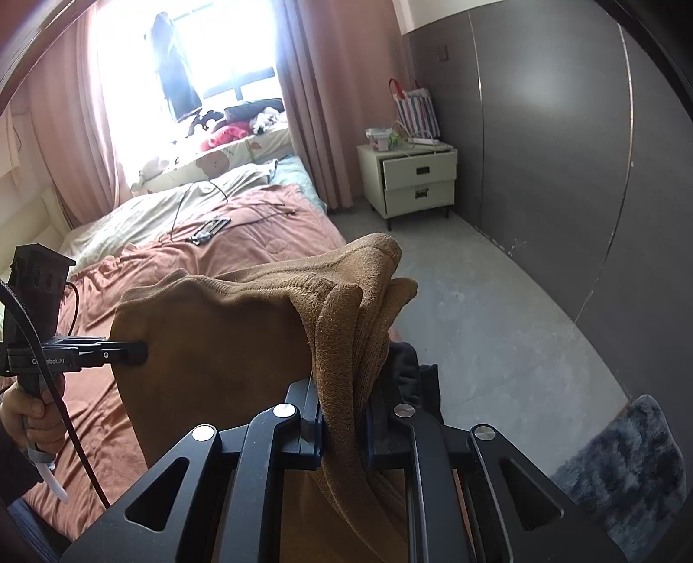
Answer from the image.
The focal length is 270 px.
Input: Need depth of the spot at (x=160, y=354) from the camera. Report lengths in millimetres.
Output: 149
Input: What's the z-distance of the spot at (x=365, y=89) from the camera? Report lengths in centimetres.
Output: 133
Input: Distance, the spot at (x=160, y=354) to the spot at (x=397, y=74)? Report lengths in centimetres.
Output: 185
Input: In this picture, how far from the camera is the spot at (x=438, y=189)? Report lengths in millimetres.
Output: 1441
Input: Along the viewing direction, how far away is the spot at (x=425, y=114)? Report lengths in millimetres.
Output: 1359
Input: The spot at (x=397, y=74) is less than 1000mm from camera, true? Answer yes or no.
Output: no
